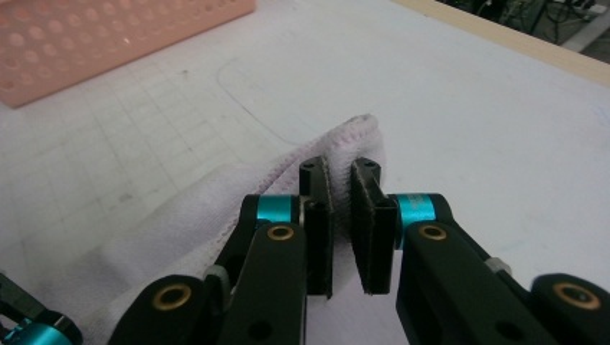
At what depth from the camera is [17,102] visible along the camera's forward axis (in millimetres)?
281

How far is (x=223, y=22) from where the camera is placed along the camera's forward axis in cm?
35.8

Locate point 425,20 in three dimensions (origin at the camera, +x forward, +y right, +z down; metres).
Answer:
(0.333, 0.129, -0.162)

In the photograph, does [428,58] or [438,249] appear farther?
[428,58]

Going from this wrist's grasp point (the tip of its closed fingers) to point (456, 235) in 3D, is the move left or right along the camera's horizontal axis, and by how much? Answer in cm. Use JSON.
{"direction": "right", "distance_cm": 2.5}

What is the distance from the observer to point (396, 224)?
7.8cm

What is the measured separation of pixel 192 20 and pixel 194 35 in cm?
1.5

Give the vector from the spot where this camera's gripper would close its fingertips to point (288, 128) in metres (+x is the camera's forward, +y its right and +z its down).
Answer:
(0.132, -0.021, -0.040)

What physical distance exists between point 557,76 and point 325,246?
0.961 feet

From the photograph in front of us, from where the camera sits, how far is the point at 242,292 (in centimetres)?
5.3

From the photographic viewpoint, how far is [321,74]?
28.5cm

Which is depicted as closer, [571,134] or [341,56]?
[571,134]

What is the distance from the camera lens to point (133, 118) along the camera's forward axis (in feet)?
0.869

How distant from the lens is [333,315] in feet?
0.522

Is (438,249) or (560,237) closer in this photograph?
(438,249)

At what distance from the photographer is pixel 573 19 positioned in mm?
1443

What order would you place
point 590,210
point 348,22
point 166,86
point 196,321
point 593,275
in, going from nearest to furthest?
point 196,321
point 593,275
point 590,210
point 166,86
point 348,22

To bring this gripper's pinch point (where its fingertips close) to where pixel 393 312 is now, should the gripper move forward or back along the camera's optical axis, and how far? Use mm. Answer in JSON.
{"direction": "forward", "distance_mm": 45}

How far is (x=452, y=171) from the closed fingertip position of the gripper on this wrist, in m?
0.133

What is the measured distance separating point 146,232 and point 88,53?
8.47 inches

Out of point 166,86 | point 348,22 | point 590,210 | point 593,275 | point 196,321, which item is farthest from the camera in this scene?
point 348,22

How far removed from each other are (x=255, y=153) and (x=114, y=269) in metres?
0.114

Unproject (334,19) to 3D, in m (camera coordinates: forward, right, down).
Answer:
(0.347, 0.033, -0.170)

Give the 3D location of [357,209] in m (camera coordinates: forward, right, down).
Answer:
(0.093, 0.016, 0.011)

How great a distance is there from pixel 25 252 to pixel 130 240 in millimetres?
74

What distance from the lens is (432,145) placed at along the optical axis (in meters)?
0.224

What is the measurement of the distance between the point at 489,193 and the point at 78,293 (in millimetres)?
249
